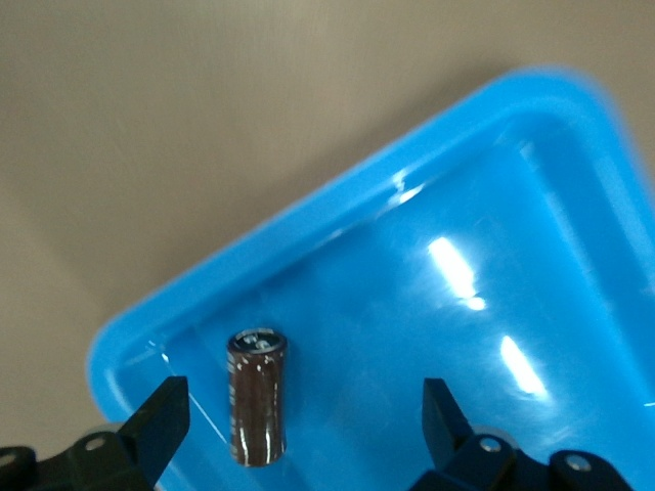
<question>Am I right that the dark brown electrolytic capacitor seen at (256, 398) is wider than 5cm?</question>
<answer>No</answer>
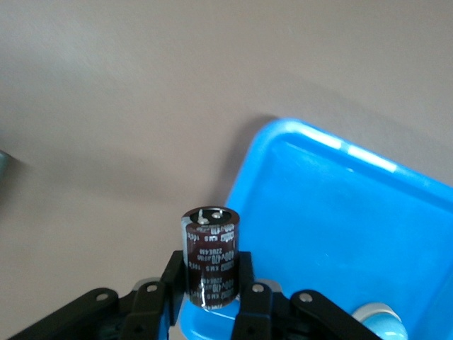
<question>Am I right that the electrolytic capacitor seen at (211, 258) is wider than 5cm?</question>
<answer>No</answer>
